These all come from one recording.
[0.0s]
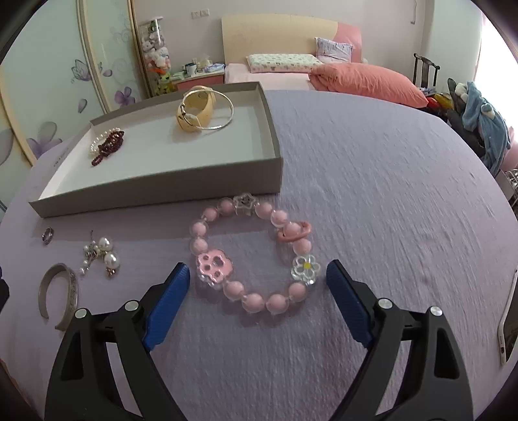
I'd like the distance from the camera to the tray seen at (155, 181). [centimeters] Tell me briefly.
Depth: 13.5 cm.

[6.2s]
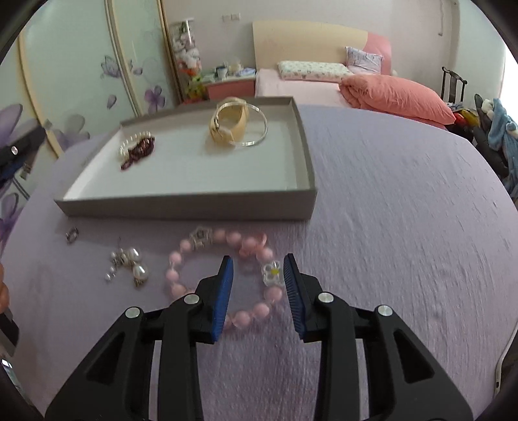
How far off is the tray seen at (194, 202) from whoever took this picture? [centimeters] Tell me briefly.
15.1 cm from the camera.

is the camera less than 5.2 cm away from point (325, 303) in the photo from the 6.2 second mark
no

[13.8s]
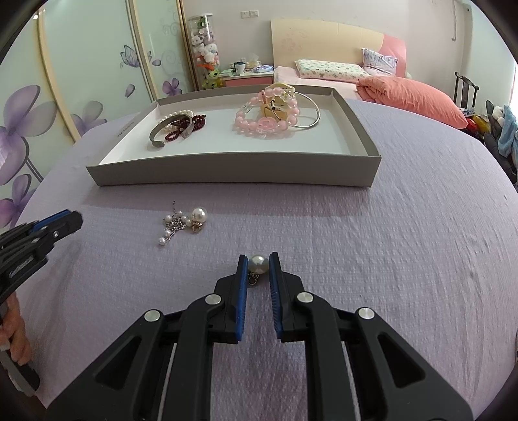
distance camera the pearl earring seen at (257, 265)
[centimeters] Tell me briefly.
12.0 cm.

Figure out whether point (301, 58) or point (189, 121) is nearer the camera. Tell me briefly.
point (189, 121)

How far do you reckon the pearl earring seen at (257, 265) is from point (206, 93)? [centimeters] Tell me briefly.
About 31.1 cm, straight-line.

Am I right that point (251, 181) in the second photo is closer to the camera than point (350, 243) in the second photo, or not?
no

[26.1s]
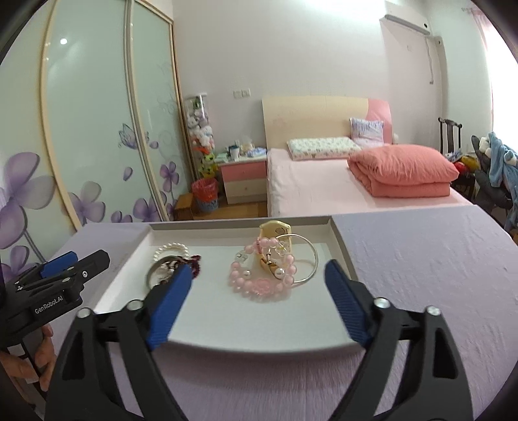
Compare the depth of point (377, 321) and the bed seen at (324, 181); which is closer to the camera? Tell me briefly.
Point (377, 321) is closest.

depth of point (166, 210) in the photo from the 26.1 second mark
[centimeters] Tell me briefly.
Point (166, 210) in the photo from the 26.1 second mark sits about 161.1 cm away.

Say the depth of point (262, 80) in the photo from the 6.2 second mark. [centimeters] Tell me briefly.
The depth is 140.5 cm.

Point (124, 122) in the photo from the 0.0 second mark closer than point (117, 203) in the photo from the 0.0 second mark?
no

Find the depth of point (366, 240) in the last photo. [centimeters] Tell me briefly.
Its depth is about 28.4 cm.

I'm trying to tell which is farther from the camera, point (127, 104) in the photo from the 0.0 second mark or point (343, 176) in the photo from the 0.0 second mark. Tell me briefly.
Point (127, 104) in the photo from the 0.0 second mark is further away.

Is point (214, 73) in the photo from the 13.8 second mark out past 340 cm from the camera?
no

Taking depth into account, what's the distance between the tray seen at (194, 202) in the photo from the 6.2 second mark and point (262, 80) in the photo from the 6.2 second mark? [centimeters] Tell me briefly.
That's roughly 164.6 cm.

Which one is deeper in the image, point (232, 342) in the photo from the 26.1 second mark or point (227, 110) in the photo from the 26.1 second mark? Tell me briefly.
My answer is point (227, 110) in the photo from the 26.1 second mark.

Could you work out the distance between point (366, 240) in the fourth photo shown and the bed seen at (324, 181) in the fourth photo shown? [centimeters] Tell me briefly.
About 103.4 cm.

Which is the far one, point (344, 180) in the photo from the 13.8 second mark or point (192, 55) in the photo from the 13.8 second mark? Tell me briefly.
Point (192, 55) in the photo from the 13.8 second mark is deeper.

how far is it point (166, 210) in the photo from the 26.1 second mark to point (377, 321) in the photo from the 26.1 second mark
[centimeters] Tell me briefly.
176.8 cm

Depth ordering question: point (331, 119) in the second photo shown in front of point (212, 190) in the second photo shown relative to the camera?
no

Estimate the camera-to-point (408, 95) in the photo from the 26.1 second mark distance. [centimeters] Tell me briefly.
It's roughly 165.7 cm from the lens.

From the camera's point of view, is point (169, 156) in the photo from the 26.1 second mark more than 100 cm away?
yes

